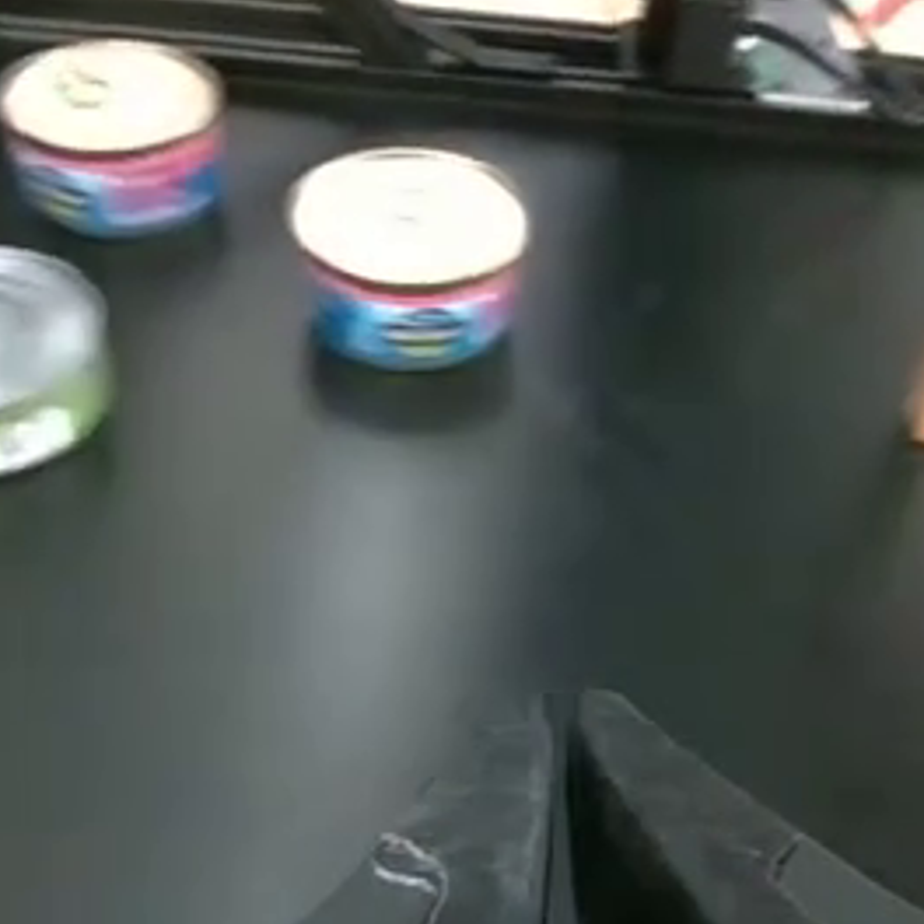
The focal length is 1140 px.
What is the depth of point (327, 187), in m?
0.425
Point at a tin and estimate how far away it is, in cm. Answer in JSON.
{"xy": [110, 106], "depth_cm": 45.4}
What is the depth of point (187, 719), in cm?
32.7
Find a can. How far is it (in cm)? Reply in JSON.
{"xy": [407, 218], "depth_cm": 41.5}
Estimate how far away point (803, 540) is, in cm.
38.7
